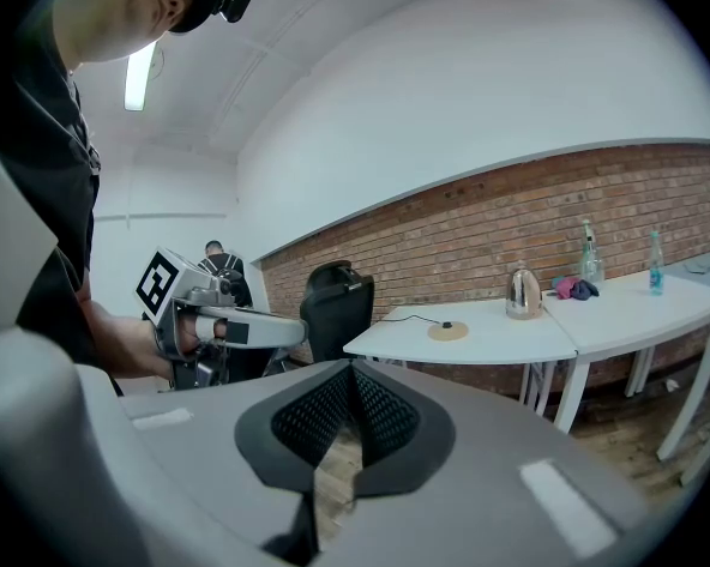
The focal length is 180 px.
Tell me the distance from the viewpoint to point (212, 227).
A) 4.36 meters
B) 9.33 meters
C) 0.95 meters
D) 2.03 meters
D)
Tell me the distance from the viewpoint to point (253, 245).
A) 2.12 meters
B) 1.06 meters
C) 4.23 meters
A)
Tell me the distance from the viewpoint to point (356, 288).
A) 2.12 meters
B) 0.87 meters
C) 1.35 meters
B)
